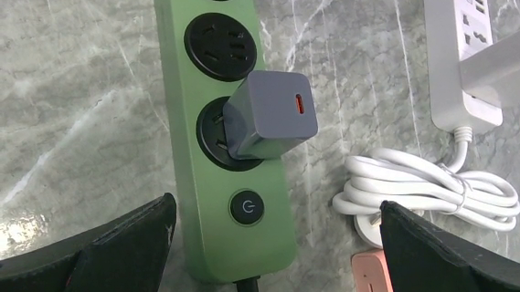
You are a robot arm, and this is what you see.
(1) Do the gripper's fingertips sit more than 4 inches away from the grey charger, measured in a straight line? Yes or no?
Solution: no
(2) The grey charger doesn't move. Which direction in the frame, up or down, does the green power strip have to travel to reach it?
Solution: up
(3) Should the green power strip go left or right, in this view, to end up in line with the gripper?
Solution: right
